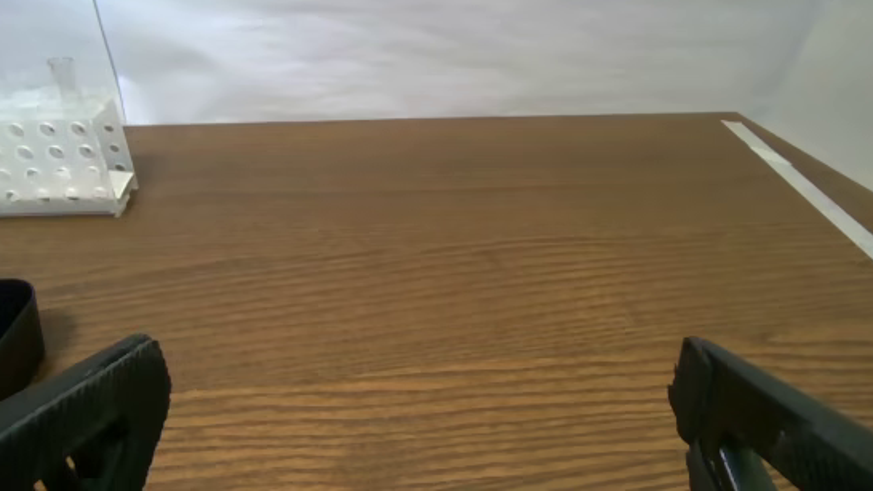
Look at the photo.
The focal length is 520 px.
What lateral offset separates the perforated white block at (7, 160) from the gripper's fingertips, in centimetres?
That's 33.7 centimetres to the left.

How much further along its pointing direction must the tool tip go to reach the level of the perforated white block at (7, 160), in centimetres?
26.5 centimetres more.

